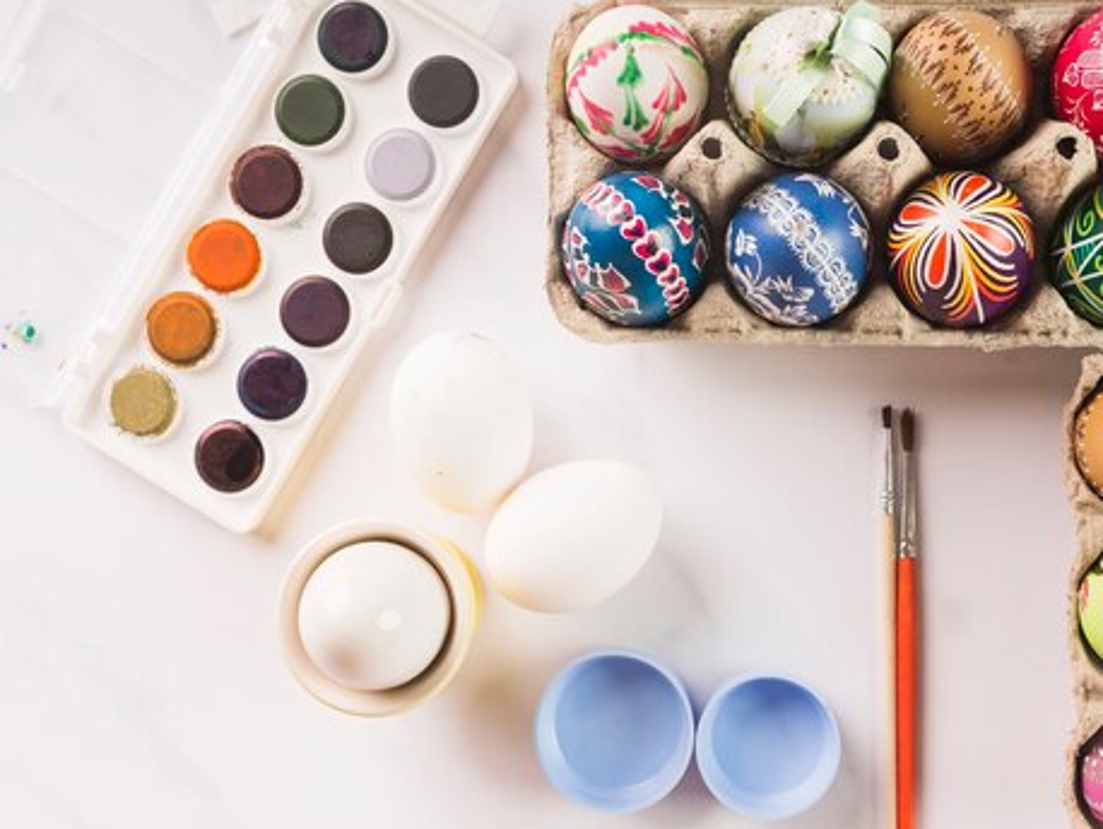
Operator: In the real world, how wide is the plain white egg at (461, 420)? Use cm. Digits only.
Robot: 4.3
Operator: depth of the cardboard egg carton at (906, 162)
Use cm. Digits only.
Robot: 49.5
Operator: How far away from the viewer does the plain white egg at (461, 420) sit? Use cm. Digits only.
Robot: 49.6
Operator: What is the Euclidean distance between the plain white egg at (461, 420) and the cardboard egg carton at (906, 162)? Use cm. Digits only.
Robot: 15.5
